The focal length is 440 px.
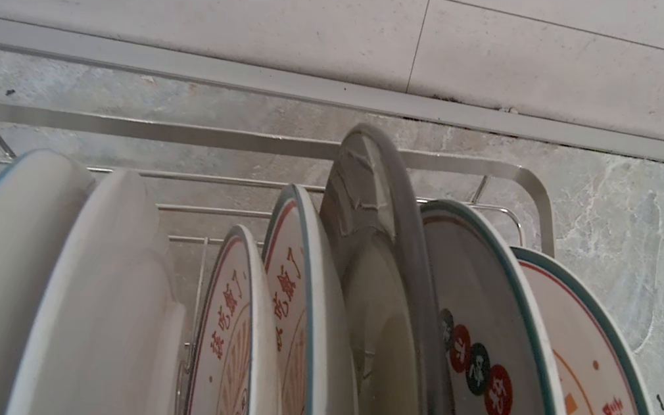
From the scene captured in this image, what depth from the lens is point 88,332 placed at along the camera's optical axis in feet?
0.382

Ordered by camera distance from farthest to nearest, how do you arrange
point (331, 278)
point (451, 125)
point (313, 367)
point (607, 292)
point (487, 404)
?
point (451, 125) → point (607, 292) → point (487, 404) → point (331, 278) → point (313, 367)

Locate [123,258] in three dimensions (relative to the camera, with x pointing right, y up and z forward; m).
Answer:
(-0.060, -0.015, 0.143)

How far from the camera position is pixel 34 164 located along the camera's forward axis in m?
0.142

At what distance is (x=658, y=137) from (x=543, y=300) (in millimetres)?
347

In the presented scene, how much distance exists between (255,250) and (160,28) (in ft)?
0.963

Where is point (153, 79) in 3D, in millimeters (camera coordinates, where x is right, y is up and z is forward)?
(-126, 84, 376)

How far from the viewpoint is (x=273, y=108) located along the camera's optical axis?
0.374 meters

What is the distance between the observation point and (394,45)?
36.7cm

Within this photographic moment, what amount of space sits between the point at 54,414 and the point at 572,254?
337mm

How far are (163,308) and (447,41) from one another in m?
0.285

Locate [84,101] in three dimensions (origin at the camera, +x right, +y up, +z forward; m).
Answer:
(-0.168, 0.065, 0.365)

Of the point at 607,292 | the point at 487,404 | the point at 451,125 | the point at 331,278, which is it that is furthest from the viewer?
the point at 451,125

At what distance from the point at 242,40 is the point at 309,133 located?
3.57 inches

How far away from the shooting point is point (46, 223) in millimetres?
129

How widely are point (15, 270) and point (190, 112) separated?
266mm

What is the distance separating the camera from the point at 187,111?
366mm

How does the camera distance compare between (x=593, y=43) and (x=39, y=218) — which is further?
(x=593, y=43)

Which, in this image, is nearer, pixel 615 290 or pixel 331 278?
pixel 331 278

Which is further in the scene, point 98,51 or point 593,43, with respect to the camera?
point 98,51

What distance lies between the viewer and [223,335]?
0.767 feet

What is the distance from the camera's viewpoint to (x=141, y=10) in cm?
38.5

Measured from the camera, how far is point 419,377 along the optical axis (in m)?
0.078
